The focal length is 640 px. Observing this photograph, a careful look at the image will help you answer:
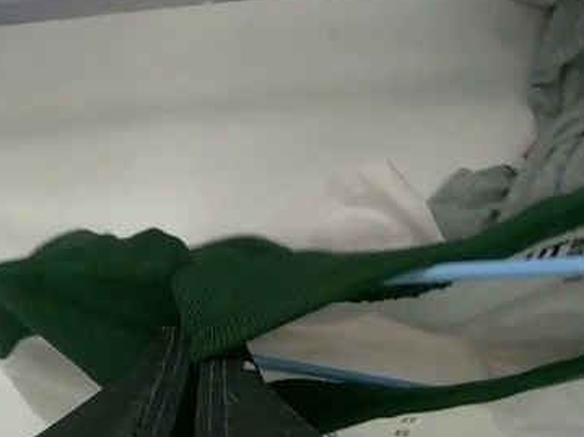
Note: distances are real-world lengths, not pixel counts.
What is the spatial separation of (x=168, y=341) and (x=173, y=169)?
44.3cm

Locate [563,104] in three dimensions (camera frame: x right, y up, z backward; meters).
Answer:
(0.230, 0.096, -0.580)

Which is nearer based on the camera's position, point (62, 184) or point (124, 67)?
point (62, 184)

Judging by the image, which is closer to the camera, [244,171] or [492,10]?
[244,171]

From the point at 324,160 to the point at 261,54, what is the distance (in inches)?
4.73

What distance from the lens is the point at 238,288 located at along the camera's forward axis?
0.138 metres

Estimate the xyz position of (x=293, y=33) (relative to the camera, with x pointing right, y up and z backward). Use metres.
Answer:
(0.000, 0.172, -0.612)

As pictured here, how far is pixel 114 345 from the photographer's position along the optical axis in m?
0.154

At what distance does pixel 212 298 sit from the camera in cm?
13.6

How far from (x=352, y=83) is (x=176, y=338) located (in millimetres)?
496

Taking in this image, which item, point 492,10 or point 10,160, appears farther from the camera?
point 492,10

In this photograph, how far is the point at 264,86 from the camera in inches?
23.25

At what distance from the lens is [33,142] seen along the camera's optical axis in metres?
0.557

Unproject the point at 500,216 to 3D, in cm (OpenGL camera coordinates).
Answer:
(16.8, 0.0, -53.9)

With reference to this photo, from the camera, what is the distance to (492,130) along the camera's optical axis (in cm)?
58.9

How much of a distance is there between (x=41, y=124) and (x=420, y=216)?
1.129 ft

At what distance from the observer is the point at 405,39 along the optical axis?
24.28 inches

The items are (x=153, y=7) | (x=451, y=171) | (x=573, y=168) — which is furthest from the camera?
(x=153, y=7)

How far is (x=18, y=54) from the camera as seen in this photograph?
1.921 feet

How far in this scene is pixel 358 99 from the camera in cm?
59.2

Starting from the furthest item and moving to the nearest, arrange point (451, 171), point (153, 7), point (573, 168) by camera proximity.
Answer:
point (153, 7), point (451, 171), point (573, 168)

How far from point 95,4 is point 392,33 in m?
0.286

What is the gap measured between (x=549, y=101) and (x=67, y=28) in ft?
1.450
